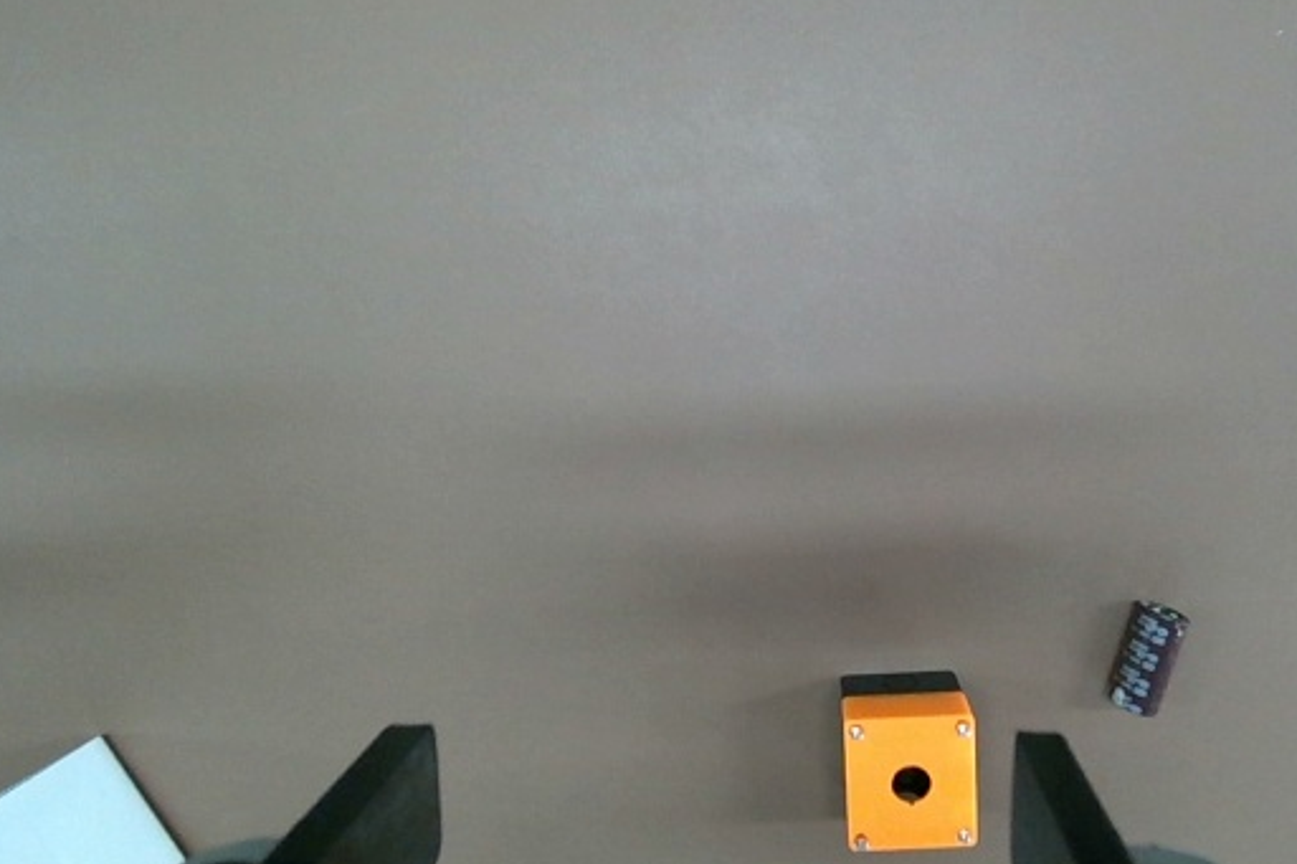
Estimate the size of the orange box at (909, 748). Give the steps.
Real size ≈ 9.4 cm
Endpoints: (906, 675), (914, 848)
Apparent size = √((914 - 906)² + (848 - 675)²) = 173 px
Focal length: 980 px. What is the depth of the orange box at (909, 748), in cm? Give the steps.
Depth = focal length · real size / apparent size = 980 · 9.4 / 173 = 53.2 cm
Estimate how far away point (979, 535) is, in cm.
58.9
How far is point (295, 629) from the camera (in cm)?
59.5
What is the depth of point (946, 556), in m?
0.590
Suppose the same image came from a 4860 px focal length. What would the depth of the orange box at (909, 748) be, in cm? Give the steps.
Depth = focal length · real size / apparent size = 4860 · 9.4 / 173 = 264.1 cm
